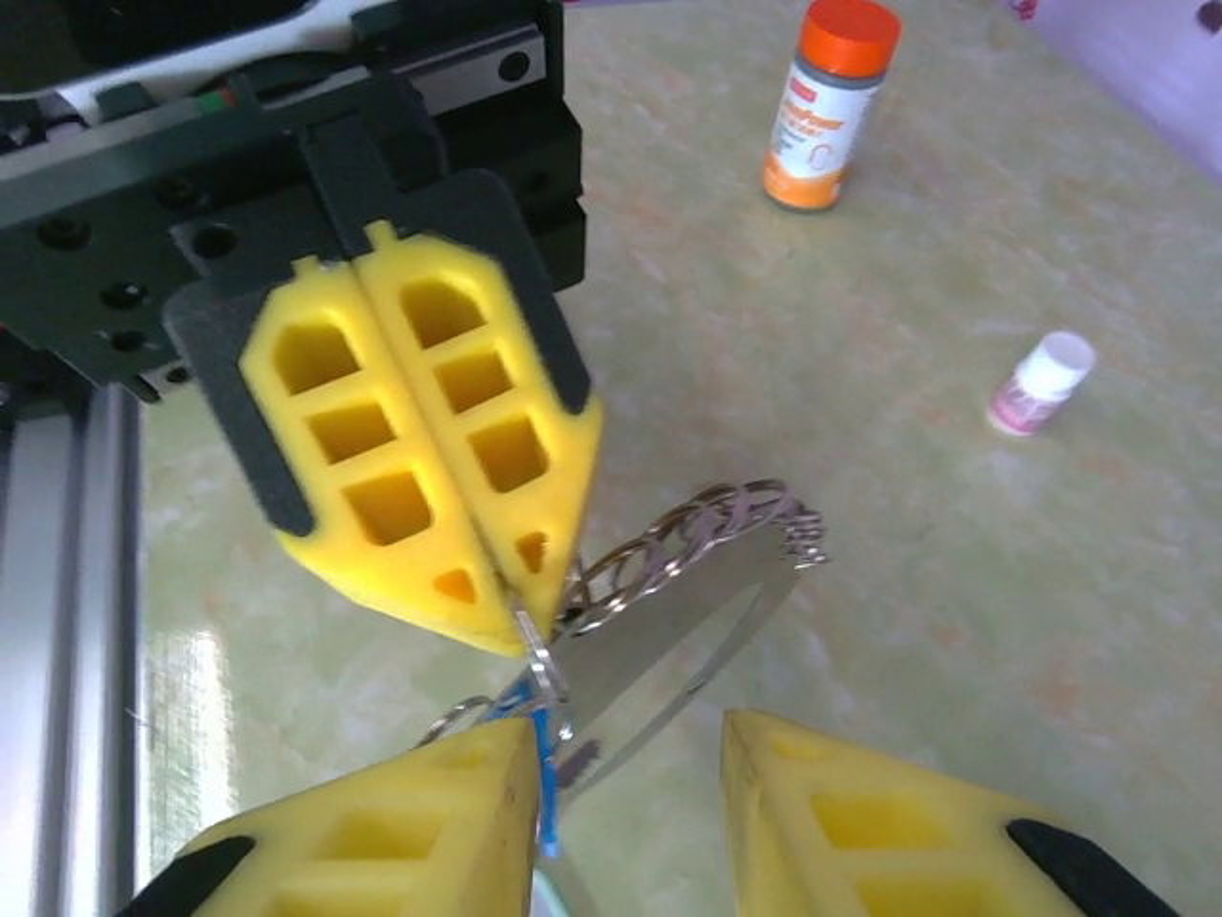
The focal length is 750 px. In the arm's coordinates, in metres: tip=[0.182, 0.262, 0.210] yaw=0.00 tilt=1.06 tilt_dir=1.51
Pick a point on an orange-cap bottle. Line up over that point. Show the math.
Orange-cap bottle: at (850, 37)
Where the gripper would land: (568, 906)
Offset right in the image ≈ 0.131 m
Offset up in the image ≈ 0.376 m
Image right, in the arm's axes = (cos(yaw), sin(yaw)) = (cos(0.00), sin(0.00)) = (1.000, 0.000)
Image up, in the arm's axes = (-sin(yaw), cos(yaw)) = (0.000, 1.000)
Move = offset right × image right + offset up × image up = 0.131 × (1.000, 0.000) + 0.376 × (0.000, 1.000) = (0.131, 0.376) m
New position = tip + move = (0.182, 0.262) + (0.131, 0.376) = (0.313, 0.638) m
Length of the move = √(0.131² + 0.376²) = 0.398 m
Lined up before moving (within 0.02 m)? 0.398 ≥ 0.02, so no
